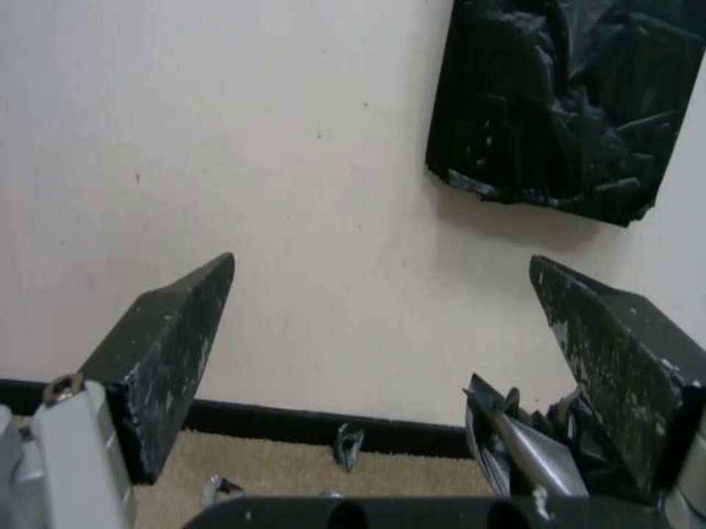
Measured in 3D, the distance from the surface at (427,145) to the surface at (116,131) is 436 mm.
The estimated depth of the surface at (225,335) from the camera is 607 mm.
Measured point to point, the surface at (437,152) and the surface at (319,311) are 264 mm apart.
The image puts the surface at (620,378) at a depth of 81 mm.
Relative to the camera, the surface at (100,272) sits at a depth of 567 mm.
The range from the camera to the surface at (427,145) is 504 mm.
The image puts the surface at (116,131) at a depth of 498 mm.
